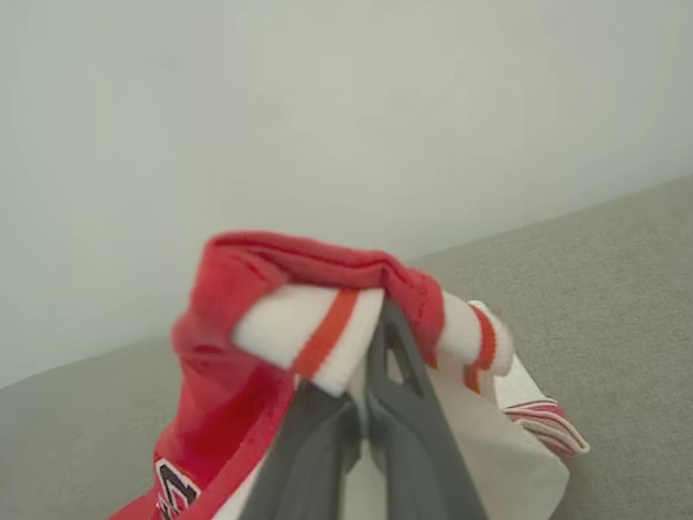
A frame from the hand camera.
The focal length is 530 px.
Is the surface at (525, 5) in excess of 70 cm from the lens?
No

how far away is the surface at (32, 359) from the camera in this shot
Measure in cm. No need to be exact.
Roughly 89 cm.

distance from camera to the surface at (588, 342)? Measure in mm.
Its depth is about 326 mm.

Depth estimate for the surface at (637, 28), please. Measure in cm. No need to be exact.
Depth: 49 cm.

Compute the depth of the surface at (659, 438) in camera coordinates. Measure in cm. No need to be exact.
26 cm from the camera.

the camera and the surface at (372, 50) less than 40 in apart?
Yes

